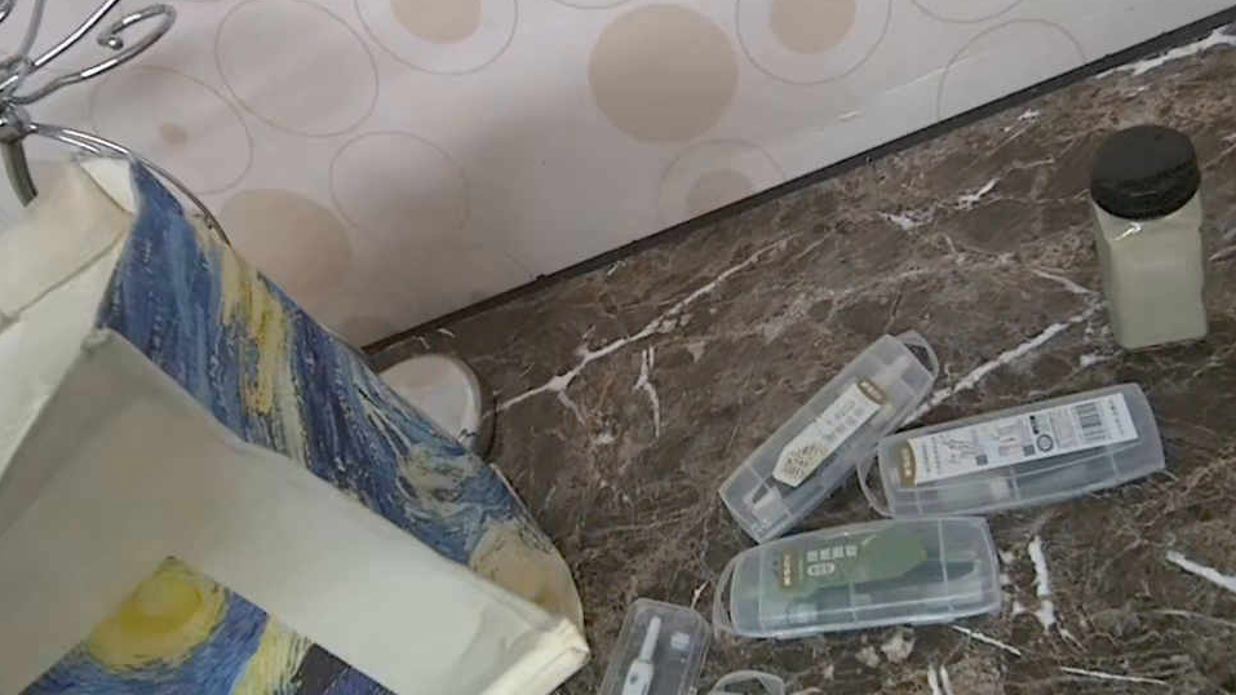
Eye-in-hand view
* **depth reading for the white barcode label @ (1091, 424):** 40.5 centimeters
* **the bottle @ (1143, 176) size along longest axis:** 10.6 centimeters
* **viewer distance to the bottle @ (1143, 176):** 37.2 centimeters
